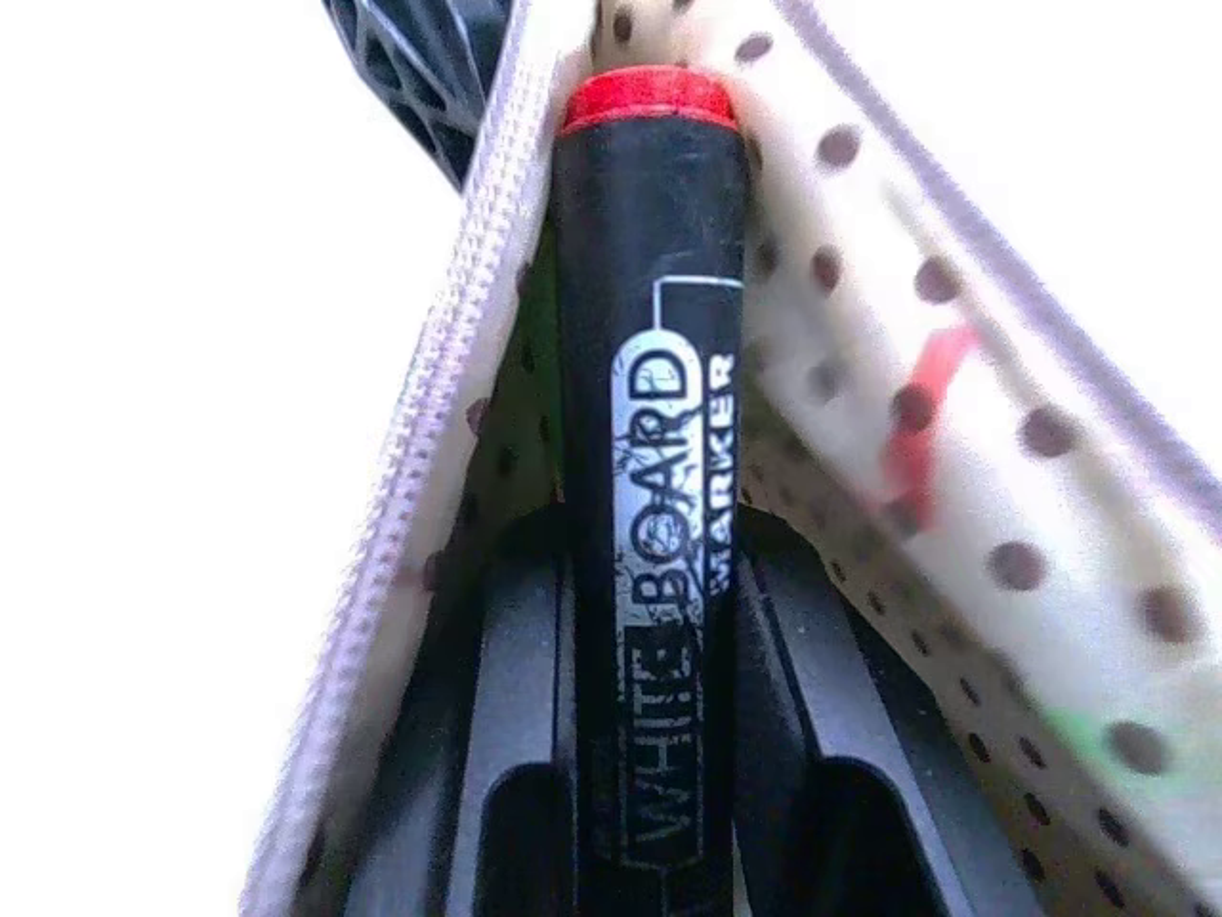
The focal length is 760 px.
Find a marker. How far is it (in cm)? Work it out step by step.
Pixel: (652, 157)
Endpoints: (566, 491), (736, 491)
Size in pixels = 736 - 566 = 170 px
Real size ≈ 1.6 cm
Distance = focal length * real size / size in pixels = 760 * 1.6 / 170 = 7.2 cm
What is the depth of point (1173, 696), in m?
0.060
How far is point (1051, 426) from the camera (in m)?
0.062
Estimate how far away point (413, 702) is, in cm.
6.6
